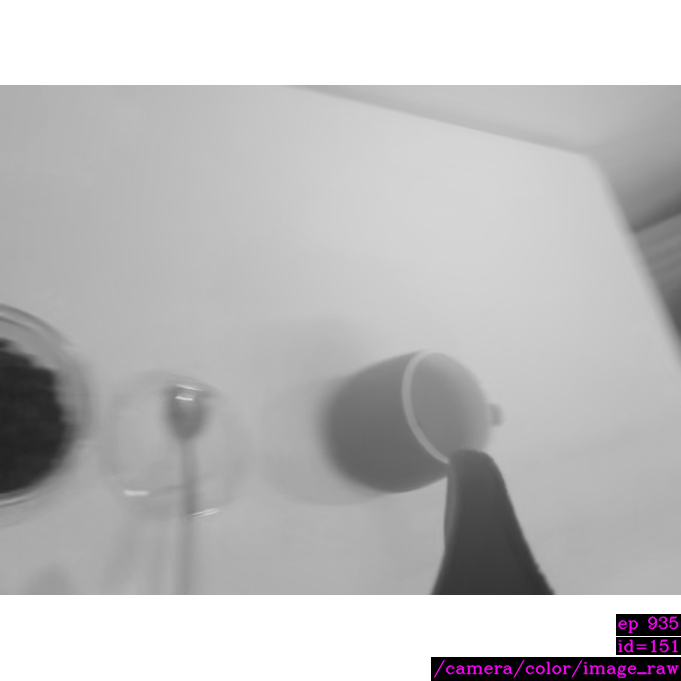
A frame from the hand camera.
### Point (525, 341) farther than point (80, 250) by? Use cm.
24.2

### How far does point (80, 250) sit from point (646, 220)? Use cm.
99.0

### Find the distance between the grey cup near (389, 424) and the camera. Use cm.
40.8

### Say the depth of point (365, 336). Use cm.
53.0

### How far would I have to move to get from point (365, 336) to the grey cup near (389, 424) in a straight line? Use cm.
13.5

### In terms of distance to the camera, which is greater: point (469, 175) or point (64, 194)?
point (469, 175)

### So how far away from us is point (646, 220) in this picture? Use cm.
111.9

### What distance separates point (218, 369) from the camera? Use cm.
44.3

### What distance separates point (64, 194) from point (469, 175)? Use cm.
42.8

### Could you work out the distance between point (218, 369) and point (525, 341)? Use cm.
33.8

